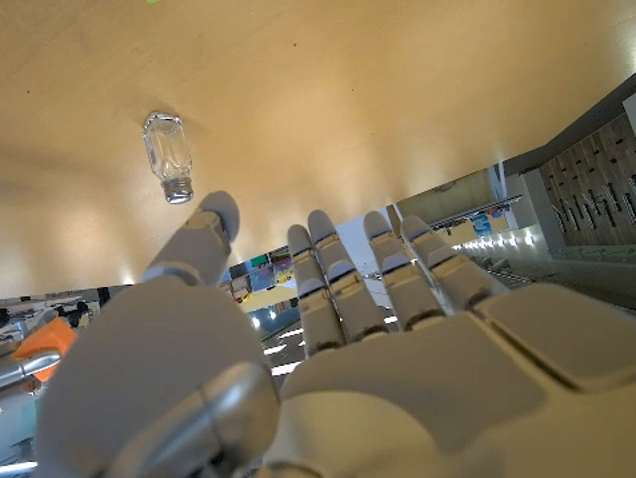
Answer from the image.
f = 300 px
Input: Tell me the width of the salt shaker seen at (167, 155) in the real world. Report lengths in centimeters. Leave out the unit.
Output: 4.8
